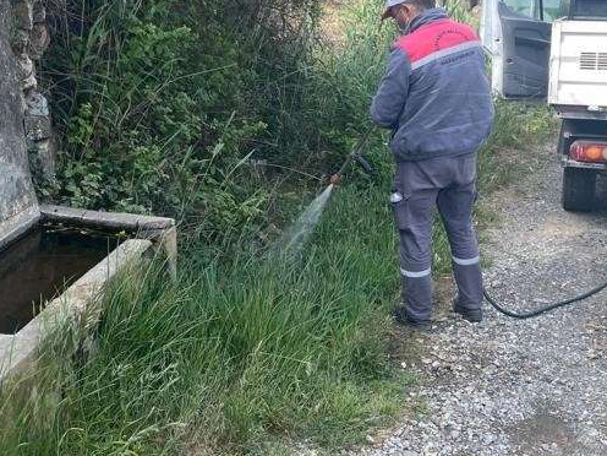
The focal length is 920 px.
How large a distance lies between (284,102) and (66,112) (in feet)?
6.24

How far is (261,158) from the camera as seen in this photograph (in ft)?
20.2

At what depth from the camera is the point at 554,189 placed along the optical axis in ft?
24.7

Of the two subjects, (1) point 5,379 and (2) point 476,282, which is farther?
(2) point 476,282

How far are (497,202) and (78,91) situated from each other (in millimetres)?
3471

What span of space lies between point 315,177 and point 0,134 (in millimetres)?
2388

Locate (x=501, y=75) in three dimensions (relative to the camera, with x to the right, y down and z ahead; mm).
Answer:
(1601, -1233, 7332)

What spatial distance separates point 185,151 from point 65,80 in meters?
0.74

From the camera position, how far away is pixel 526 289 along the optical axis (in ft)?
17.3

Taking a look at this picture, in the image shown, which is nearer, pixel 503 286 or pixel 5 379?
pixel 5 379

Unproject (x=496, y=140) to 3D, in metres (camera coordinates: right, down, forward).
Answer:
(1.80, -0.82, 8.49)

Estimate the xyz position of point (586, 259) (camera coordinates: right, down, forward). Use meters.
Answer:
(1.81, 0.20, 5.84)

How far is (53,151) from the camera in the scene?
4840mm

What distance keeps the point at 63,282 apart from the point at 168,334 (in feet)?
2.04

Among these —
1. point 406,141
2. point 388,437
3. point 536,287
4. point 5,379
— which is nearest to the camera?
point 5,379

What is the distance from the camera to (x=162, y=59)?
5.07m

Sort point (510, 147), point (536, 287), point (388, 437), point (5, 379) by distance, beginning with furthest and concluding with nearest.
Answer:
point (510, 147)
point (536, 287)
point (388, 437)
point (5, 379)

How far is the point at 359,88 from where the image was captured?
6.85 meters

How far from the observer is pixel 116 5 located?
509 cm

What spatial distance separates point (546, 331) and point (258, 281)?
1550 millimetres

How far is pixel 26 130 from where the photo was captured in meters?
4.70

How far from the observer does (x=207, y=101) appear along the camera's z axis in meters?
5.37

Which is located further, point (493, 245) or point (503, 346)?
point (493, 245)
